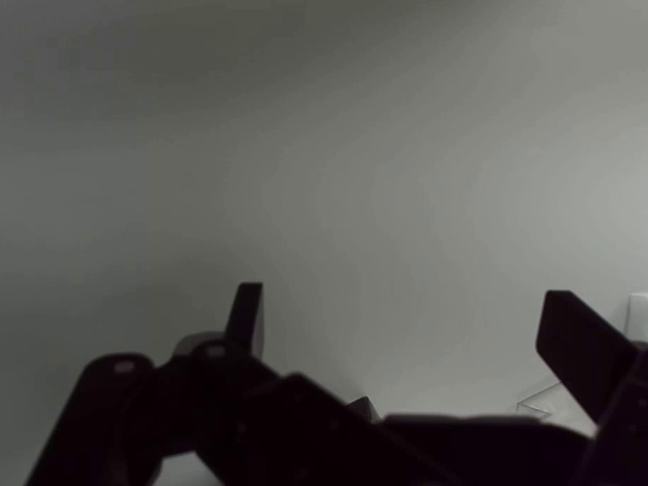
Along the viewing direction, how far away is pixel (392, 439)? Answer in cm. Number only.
8.0
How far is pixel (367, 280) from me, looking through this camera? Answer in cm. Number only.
46.8
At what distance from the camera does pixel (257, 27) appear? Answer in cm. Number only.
40.9
